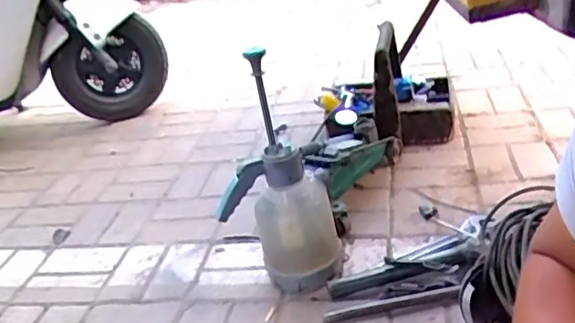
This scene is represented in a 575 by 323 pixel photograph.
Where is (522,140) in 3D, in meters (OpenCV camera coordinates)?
(0.608, -0.053, 1.518)

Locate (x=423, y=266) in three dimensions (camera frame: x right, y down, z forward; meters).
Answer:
(0.249, 0.192, 1.070)

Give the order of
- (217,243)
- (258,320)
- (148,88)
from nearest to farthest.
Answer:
1. (258,320)
2. (217,243)
3. (148,88)

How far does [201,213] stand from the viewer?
4.588ft

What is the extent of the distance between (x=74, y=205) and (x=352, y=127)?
0.734m

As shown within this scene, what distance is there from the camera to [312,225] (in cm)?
112.0

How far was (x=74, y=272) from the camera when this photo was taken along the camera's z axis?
125.3 cm

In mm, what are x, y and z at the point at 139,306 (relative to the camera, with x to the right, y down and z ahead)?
(-290, 282, 1145)

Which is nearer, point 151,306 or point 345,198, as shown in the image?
point 151,306

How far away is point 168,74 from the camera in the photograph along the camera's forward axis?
2280mm

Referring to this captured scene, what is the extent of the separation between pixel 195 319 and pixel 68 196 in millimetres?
639

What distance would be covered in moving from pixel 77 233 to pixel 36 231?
110 millimetres

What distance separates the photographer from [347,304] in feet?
3.426

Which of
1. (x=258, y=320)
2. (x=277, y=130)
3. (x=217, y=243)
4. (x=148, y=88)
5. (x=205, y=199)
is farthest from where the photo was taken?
(x=148, y=88)

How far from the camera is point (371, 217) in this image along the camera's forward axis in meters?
1.274

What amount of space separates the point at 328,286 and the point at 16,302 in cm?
64.3

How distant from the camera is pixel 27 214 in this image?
1488 mm

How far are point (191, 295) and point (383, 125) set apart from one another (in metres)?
0.658

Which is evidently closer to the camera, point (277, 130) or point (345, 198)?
point (345, 198)

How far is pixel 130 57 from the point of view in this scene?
1836mm

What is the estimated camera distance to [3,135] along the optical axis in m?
1.856

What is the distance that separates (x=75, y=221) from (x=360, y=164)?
0.707 meters

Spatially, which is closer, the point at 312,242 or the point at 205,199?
the point at 312,242
